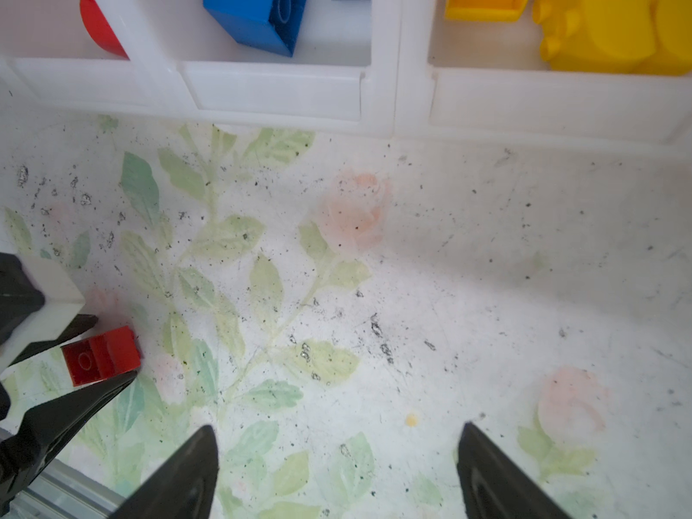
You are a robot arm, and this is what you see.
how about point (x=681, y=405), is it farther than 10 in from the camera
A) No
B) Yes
A
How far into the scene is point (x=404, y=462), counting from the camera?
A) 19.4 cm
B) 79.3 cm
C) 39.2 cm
A
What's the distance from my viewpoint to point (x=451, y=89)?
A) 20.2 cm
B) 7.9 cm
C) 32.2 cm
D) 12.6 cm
D
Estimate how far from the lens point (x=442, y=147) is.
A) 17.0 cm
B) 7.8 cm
A
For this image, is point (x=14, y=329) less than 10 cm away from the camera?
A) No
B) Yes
A
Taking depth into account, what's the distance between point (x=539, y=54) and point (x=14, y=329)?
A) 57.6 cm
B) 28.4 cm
B
